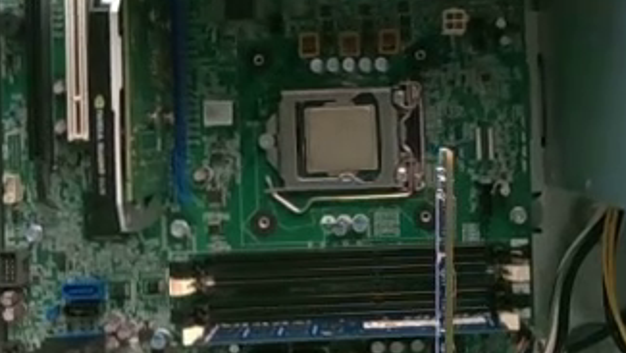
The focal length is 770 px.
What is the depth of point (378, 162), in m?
0.351
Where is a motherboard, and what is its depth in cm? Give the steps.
Location: (239, 87)
Endpoints: (2, 133), (528, 133)
Apparent span = 528 − 2 = 526 px
Physical span ≈ 24.3 cm
Distance = focal length × physical span ÷ apparent span = 770 × 24.3 ÷ 526 = 35.6 cm
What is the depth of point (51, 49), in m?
0.346
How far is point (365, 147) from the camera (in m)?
0.350
